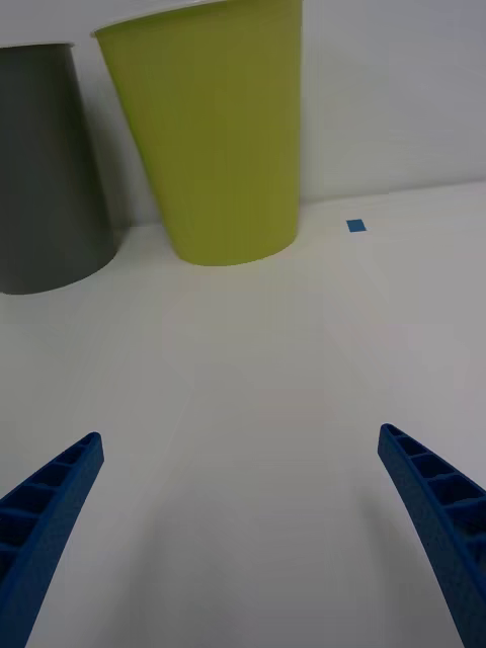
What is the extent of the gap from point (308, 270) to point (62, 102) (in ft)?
0.979

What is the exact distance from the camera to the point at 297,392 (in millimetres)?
270

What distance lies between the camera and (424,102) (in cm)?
50.4

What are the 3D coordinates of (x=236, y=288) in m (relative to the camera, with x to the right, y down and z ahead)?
(-0.005, -0.037, 0.401)

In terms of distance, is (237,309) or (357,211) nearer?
(237,309)

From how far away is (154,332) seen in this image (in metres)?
0.355

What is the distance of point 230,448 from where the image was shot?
240 mm

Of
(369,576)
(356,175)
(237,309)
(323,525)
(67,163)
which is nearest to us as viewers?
(369,576)

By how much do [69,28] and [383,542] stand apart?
0.584 m

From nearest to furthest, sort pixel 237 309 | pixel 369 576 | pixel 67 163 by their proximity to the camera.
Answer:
pixel 369 576, pixel 237 309, pixel 67 163

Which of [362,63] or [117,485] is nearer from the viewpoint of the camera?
[117,485]

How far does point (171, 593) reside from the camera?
178 millimetres

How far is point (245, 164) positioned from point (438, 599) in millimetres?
353

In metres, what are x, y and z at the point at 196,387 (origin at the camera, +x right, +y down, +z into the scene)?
(-0.032, 0.045, 0.288)

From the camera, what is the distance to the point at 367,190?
22.59 inches

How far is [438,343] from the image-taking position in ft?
0.947

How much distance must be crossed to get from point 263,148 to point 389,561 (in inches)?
13.50

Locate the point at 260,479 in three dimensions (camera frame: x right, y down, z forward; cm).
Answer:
(1.1, 8.6, 21.9)

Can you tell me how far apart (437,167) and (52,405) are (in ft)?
1.850

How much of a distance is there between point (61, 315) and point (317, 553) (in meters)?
0.335

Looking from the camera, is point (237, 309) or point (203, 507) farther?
point (237, 309)

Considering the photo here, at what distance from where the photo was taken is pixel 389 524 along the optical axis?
7.43 inches

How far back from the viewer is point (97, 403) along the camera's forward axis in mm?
289
